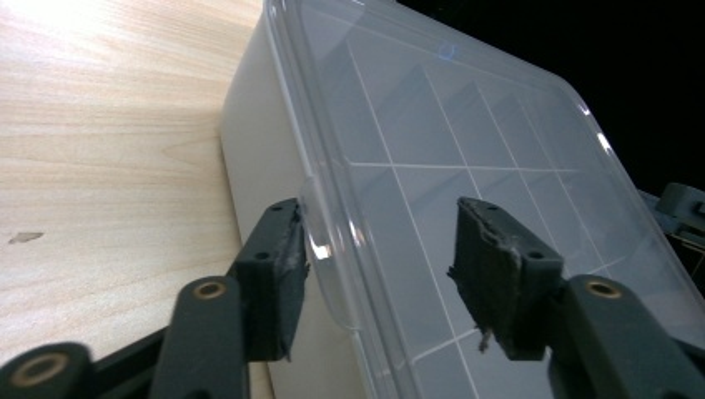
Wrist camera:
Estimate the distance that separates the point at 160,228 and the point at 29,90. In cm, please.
Around 7.7 cm.

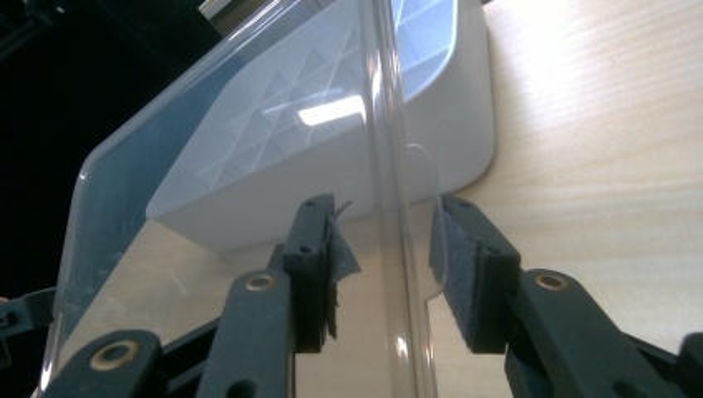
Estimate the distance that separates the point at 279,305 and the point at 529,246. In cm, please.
Around 16.2 cm.

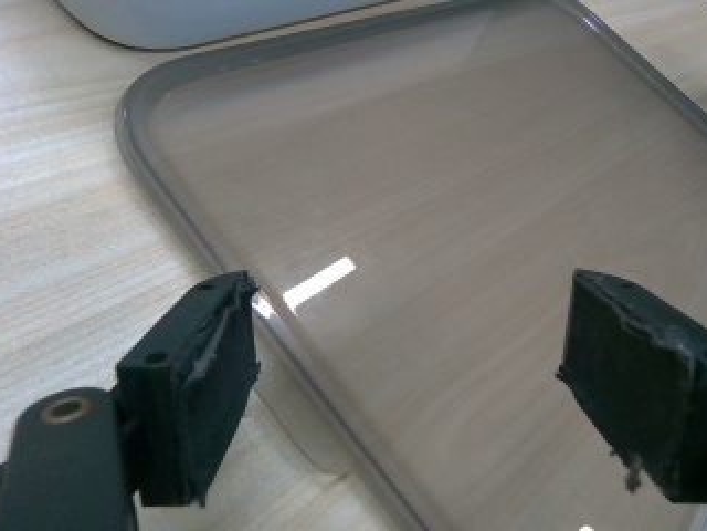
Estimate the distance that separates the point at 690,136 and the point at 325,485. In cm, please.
Around 30.9 cm.

